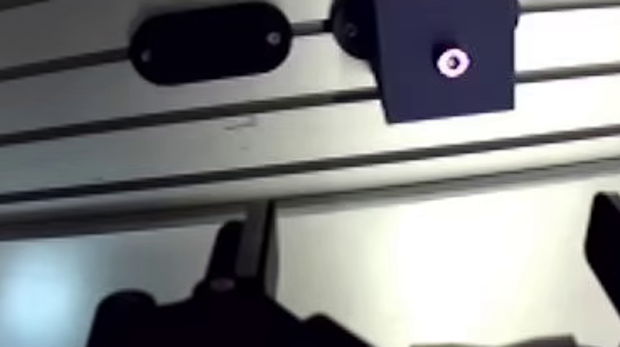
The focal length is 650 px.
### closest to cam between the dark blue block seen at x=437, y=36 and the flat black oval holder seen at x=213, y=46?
the dark blue block

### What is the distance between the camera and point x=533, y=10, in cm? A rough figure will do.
40 cm

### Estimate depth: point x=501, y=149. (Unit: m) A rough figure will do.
0.45 m

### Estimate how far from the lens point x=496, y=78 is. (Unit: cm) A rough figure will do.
34 cm

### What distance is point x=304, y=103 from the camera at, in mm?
431 mm

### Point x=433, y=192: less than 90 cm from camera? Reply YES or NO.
YES

